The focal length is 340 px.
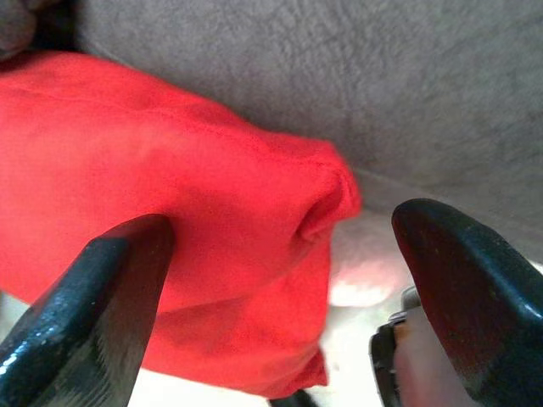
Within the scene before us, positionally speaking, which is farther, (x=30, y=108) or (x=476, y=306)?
(x=30, y=108)

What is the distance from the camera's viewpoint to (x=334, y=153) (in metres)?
0.092

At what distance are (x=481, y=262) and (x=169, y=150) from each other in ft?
0.254

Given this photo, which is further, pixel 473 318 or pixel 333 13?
pixel 333 13

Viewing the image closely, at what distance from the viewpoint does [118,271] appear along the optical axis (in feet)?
0.215

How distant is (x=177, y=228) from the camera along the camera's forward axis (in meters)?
0.097

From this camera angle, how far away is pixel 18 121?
117 millimetres

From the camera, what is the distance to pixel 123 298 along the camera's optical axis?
67 millimetres

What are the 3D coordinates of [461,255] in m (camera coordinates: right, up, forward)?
(0.038, -0.011, 0.069)

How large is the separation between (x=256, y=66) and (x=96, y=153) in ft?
0.203

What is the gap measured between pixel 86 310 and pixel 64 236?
0.231 feet

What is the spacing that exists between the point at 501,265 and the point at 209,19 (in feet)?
0.377

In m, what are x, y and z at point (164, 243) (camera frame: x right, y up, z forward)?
(-0.026, -0.011, 0.084)

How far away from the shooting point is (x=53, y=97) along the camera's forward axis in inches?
4.83

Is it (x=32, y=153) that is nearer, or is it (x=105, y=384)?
(x=105, y=384)

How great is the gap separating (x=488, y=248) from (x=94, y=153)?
4.13 inches

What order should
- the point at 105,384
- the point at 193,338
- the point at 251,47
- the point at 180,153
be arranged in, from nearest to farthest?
the point at 105,384
the point at 180,153
the point at 251,47
the point at 193,338

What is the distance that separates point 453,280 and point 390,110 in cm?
6.3

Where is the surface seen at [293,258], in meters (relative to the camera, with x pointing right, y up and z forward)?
(0.006, -0.017, 0.099)

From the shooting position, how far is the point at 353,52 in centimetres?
10.7

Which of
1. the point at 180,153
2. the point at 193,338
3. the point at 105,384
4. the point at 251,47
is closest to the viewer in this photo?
the point at 105,384

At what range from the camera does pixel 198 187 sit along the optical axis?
0.310ft

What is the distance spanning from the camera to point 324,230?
9.3cm
